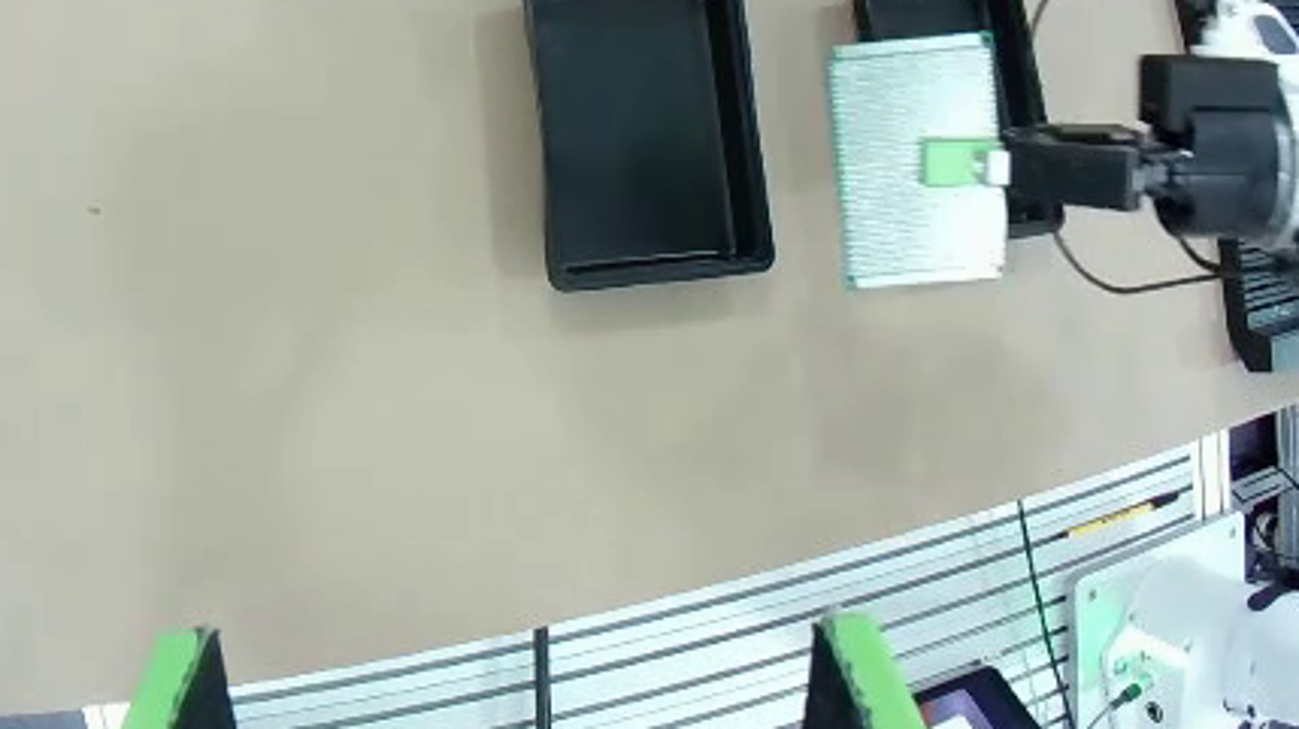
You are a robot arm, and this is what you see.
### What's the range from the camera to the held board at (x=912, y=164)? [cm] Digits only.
50.6

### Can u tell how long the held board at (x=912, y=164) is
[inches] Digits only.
4.7

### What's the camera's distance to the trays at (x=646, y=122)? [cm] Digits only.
64.6

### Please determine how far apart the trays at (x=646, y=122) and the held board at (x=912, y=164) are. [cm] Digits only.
18.6

